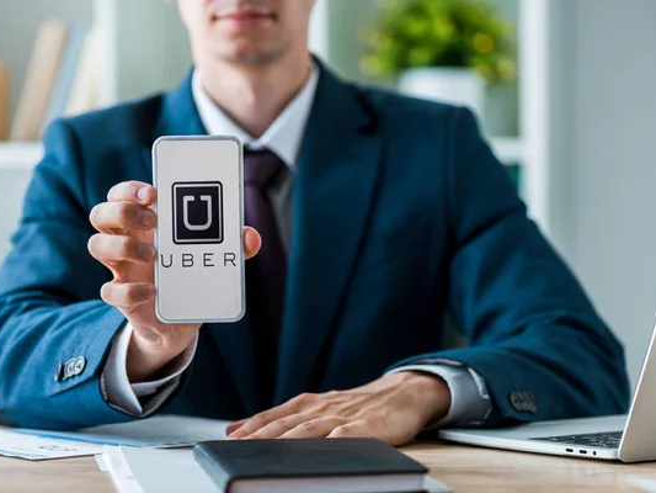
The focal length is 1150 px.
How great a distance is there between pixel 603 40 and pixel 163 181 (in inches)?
89.1

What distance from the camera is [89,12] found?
3032 millimetres

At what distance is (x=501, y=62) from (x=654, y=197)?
0.57m

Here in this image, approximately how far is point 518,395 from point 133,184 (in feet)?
1.70

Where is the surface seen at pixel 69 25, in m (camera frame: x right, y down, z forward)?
(-0.63, -0.54, 2.82)

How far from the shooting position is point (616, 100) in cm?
310

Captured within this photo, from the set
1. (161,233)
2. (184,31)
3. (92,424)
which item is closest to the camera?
(161,233)

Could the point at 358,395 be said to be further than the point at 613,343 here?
No

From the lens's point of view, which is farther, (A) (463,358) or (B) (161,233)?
(A) (463,358)

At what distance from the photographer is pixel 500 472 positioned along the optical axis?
1.03 meters

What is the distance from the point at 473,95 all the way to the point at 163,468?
6.95ft

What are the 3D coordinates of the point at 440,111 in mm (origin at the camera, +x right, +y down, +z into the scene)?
(188, -226, 1925)

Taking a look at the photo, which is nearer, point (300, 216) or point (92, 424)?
point (92, 424)

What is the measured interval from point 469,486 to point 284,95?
3.47 ft

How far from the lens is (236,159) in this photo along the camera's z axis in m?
1.08

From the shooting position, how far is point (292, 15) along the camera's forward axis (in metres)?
1.85

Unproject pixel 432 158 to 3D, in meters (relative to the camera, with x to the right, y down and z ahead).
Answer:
(0.17, -0.14, 1.86)

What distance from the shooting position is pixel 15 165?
9.00 feet

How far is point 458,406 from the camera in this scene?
1294mm

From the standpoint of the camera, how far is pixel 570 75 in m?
3.04

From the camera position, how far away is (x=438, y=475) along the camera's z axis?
3.33 feet

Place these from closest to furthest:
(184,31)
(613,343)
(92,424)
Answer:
1. (92,424)
2. (613,343)
3. (184,31)

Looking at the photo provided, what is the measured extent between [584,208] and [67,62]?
1.39 meters
